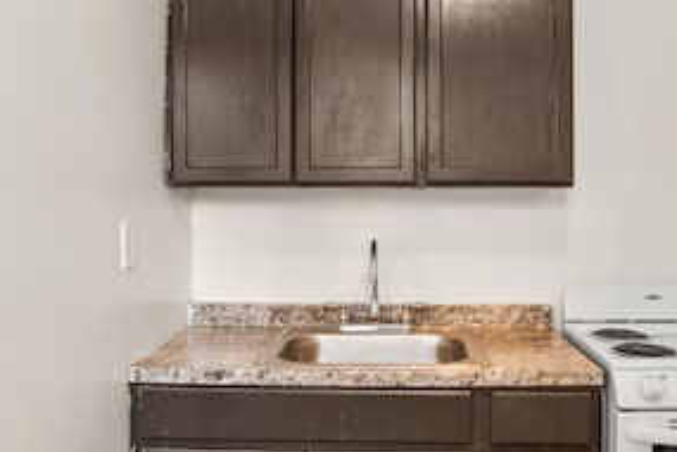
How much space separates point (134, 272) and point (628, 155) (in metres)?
1.78

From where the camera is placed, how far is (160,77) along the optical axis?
2.26 meters

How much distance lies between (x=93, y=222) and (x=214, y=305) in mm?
909

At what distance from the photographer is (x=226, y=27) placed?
2.29m

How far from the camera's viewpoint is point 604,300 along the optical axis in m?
2.44

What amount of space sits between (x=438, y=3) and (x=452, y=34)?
11cm

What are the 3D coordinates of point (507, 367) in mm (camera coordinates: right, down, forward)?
(478, 396, 1925)

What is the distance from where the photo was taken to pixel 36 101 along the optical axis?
1.46m

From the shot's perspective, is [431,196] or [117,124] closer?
[117,124]

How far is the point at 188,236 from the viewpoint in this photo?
8.54 ft

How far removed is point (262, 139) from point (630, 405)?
137 cm

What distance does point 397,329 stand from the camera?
245 cm

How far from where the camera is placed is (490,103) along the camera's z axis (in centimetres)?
222

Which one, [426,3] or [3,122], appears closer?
[3,122]

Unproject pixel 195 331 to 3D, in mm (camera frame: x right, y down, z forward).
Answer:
(-504, 375, 2511)

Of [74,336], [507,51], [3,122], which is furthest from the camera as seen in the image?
[507,51]

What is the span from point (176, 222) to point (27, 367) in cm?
107

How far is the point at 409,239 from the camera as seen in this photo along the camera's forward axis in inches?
102

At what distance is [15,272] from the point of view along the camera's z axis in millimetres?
1381

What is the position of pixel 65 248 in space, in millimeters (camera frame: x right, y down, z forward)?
(-613, 49, 1595)

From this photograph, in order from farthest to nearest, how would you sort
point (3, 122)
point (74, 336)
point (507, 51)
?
point (507, 51), point (74, 336), point (3, 122)

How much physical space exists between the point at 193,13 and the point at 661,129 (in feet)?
5.69

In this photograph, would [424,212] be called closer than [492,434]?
No
